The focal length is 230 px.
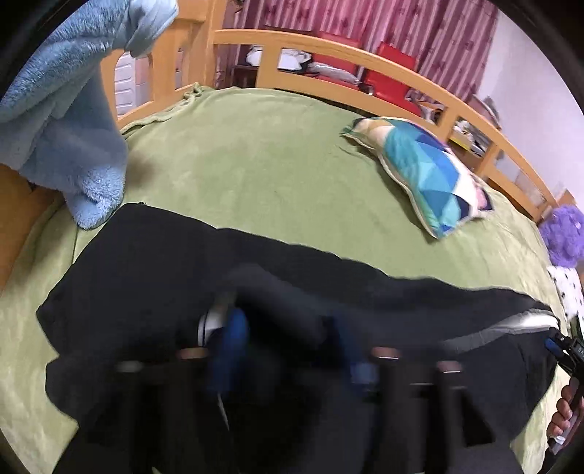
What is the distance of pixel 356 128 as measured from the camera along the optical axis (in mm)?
467

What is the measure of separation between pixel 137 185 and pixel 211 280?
22.6 cm

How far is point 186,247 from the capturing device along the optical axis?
0.711 feet

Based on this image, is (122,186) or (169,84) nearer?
(122,186)

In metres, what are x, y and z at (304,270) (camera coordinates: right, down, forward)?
(0.016, 0.017, 0.221)

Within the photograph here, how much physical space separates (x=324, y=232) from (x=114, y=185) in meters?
0.301

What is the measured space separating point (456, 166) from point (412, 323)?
0.378m

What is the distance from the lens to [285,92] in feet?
1.956

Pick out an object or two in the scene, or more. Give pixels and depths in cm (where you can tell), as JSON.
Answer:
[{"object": "fluffy light-blue blanket", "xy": [62, 109]}, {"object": "curved wooden rail", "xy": [328, 48]}, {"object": "green blanket", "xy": [255, 174], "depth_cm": 34.2}]

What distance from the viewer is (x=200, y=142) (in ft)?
1.255

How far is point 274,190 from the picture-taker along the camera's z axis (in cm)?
32.7

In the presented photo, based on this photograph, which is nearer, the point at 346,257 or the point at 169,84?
the point at 346,257

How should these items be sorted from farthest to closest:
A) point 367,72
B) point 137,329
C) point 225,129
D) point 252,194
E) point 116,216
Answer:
point 367,72 > point 225,129 > point 252,194 > point 116,216 > point 137,329

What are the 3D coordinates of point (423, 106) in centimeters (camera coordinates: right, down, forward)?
(101.4, -111.2, 119.7)

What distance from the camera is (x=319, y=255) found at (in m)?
0.237

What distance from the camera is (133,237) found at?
209mm

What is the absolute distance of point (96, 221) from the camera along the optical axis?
0.220 metres

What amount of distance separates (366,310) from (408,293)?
61 millimetres
